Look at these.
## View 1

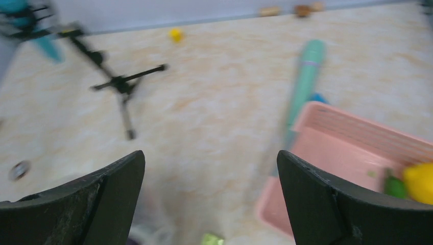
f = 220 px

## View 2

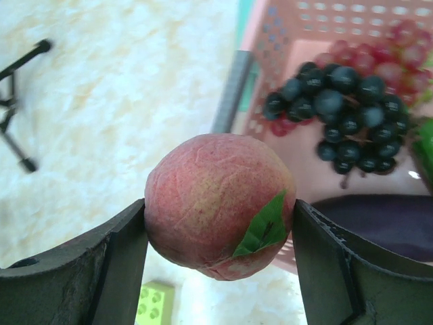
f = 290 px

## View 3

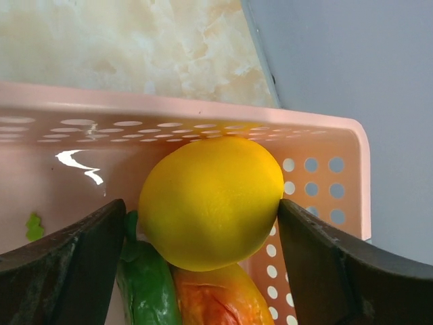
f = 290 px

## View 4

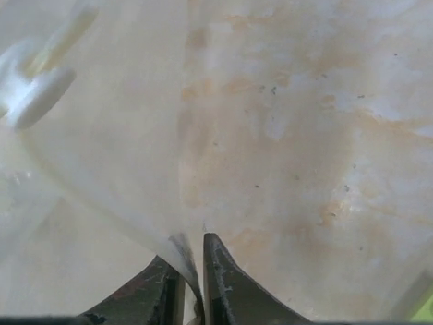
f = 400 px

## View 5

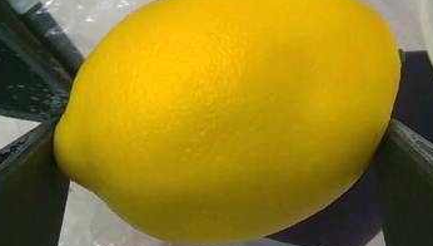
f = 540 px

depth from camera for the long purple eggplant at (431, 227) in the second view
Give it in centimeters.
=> 18.0 centimeters.
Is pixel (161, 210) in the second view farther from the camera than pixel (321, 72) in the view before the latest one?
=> No.
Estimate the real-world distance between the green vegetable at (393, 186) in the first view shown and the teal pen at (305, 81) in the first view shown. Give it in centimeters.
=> 22.6 centimeters.
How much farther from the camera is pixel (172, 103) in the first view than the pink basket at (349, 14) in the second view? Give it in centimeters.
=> 27.3 centimeters.
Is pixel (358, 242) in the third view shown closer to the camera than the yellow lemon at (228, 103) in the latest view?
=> Yes.
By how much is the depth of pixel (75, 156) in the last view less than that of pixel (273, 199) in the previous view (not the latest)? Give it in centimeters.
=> 9.6 centimeters.
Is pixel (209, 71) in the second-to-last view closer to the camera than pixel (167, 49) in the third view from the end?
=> No.
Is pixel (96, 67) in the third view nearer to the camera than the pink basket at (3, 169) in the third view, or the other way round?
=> The pink basket at (3, 169) in the third view.
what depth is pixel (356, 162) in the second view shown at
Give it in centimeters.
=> 23.4 centimeters.
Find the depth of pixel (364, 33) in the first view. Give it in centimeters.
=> 50.0 centimeters.
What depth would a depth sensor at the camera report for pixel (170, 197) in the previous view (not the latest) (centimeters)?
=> 24.9 centimeters.
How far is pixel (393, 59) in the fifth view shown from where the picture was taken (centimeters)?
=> 13.1 centimeters.
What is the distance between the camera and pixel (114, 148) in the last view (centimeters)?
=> 11.6 centimeters.
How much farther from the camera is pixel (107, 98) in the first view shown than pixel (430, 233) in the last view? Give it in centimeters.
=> 44.0 centimeters.
